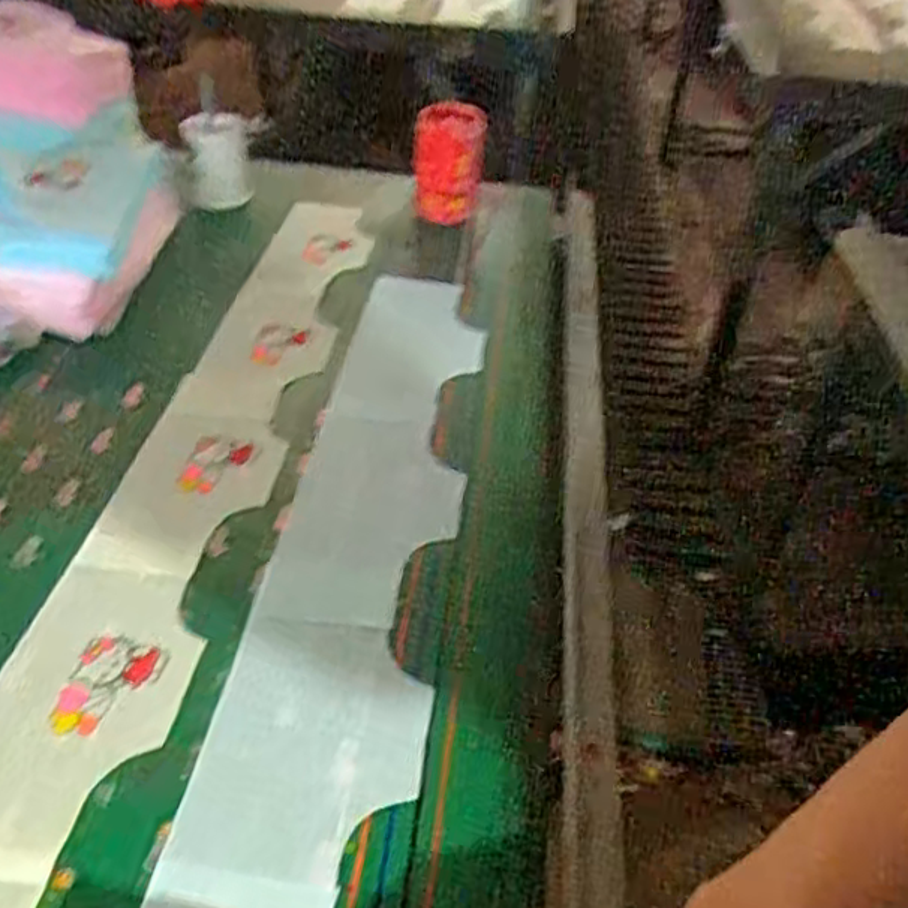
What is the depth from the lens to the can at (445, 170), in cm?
122.8
